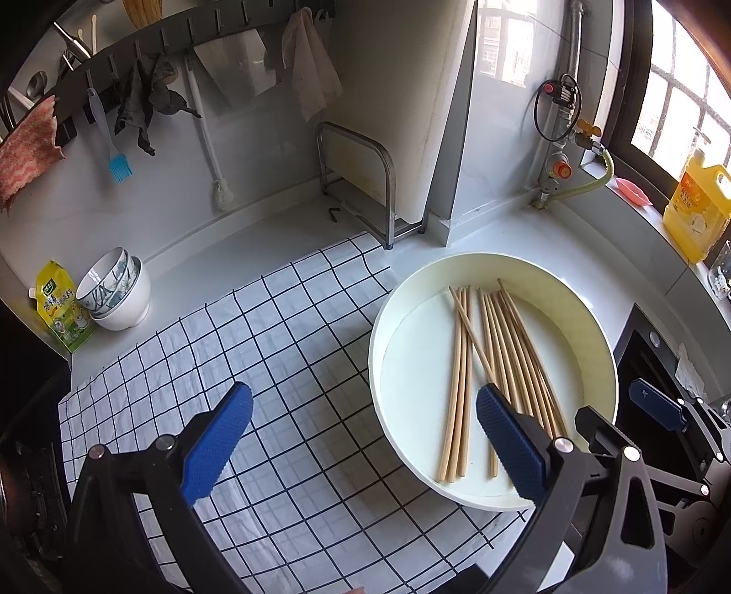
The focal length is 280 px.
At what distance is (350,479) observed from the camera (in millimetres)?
252

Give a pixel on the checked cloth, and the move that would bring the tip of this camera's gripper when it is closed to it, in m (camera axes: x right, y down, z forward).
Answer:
(256, 347), offset (-0.141, 0.019, 0.215)

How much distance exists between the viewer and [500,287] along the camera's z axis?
349mm

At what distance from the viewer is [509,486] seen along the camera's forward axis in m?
0.213

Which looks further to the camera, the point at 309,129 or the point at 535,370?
the point at 309,129

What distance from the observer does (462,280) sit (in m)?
0.347

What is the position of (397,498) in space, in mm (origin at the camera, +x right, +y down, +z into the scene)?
(33, 197, 237)

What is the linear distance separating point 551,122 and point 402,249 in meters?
0.414

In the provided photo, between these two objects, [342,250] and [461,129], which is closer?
[461,129]

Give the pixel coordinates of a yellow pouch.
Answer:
(60, 306)

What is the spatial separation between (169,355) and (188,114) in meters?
0.370

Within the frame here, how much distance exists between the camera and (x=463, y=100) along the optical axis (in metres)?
0.265

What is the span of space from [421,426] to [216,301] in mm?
312

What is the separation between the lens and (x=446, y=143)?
1.079 ft

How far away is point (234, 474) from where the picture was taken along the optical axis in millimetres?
250

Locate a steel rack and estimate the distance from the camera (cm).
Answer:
(361,183), 41.4 cm

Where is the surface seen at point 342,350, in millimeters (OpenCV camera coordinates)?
(-27, 54, 341)

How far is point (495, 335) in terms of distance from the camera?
0.312m

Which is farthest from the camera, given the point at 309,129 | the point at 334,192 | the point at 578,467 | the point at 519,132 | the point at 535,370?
the point at 334,192

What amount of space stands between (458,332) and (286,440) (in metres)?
0.233
